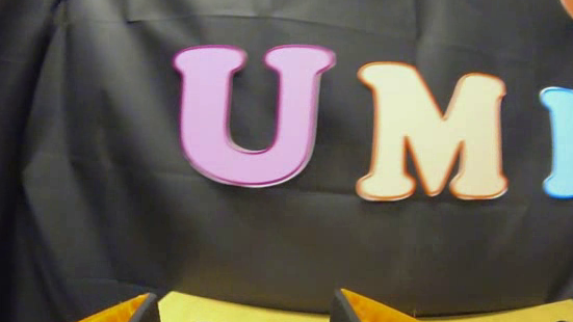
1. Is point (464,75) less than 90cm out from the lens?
yep
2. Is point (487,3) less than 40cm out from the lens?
nope
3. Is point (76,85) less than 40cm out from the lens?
nope
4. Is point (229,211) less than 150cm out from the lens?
yep
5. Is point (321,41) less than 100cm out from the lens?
yep
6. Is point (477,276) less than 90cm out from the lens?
yep
